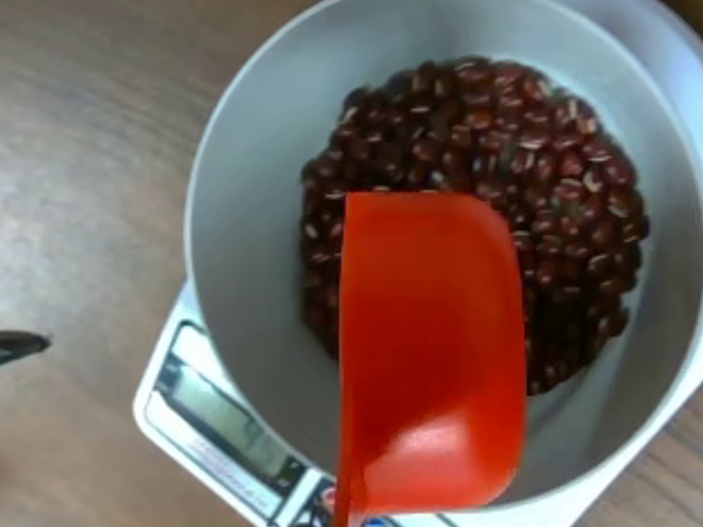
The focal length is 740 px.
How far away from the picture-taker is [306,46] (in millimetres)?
172

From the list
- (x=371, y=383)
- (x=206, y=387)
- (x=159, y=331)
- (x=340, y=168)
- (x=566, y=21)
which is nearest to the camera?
(x=371, y=383)

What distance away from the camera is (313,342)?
0.212 meters

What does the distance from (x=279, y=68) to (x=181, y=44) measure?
11.2 centimetres

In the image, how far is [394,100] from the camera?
19.9 cm

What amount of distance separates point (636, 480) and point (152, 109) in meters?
0.218

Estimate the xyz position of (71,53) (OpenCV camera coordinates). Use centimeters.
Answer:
(-11.0, -8.2, 29.0)

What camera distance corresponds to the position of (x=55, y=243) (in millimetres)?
311

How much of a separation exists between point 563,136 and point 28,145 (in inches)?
8.84

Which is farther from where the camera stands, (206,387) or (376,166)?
(206,387)

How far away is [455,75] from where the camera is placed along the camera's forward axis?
19.2 centimetres

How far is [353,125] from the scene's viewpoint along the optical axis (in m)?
0.204

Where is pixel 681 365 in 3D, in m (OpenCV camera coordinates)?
(0.067, 0.021, 0.146)

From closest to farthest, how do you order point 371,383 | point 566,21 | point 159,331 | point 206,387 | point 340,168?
point 371,383 < point 566,21 < point 340,168 < point 206,387 < point 159,331

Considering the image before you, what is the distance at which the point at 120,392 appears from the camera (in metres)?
0.313

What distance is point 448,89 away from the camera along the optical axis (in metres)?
0.193

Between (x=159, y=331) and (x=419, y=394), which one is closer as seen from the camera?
(x=419, y=394)

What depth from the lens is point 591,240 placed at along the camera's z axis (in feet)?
0.614

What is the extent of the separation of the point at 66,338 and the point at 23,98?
102 millimetres

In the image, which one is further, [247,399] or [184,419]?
[184,419]

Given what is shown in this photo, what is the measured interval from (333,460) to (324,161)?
0.269ft

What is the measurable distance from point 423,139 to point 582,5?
50 mm

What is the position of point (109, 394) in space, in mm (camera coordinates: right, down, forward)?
(-105, 57, 316)
